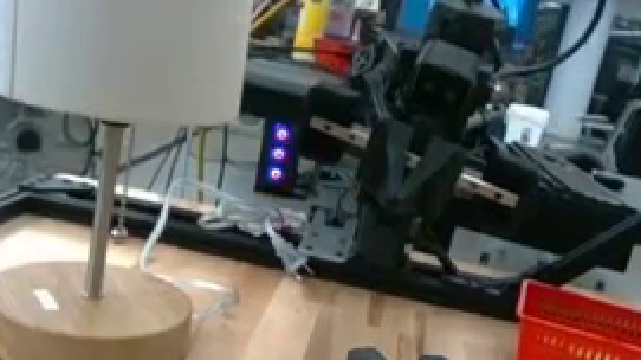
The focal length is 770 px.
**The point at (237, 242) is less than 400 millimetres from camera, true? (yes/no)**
no

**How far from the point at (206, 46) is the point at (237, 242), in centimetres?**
approximately 31.2 centimetres

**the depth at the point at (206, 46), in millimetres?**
approximately 458 millimetres

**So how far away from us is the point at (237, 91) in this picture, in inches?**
approximately 19.5 inches

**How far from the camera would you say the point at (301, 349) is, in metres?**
approximately 0.574 metres

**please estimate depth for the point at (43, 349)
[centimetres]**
approximately 46.7 centimetres

